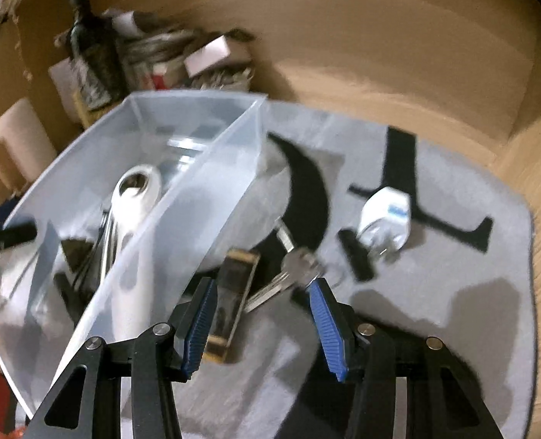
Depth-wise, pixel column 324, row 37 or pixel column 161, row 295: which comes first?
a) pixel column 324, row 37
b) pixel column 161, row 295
b) pixel column 161, row 295
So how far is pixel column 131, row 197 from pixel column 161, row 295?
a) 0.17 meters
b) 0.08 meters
b) 0.08 meters
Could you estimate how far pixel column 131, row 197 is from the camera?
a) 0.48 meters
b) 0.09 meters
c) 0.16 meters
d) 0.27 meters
c) 0.16 meters
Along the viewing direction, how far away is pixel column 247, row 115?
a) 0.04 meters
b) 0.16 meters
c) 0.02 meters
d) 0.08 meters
b) 0.16 meters
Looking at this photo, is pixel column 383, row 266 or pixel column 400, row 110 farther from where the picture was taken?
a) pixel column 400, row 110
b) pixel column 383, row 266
a) pixel column 400, row 110
